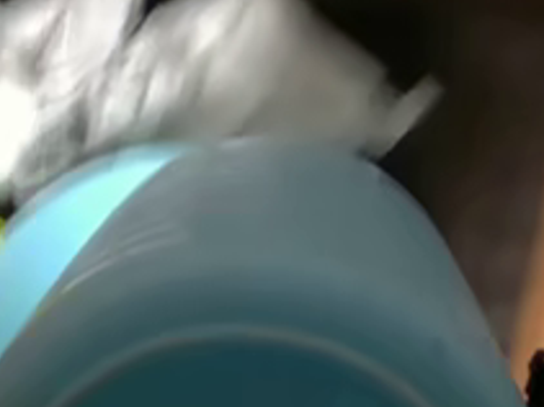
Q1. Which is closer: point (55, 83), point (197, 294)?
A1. point (197, 294)

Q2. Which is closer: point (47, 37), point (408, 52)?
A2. point (47, 37)

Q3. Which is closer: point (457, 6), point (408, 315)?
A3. point (408, 315)

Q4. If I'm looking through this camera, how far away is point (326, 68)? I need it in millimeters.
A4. 234 millimetres

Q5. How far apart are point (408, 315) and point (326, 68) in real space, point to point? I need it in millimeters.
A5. 167 millimetres

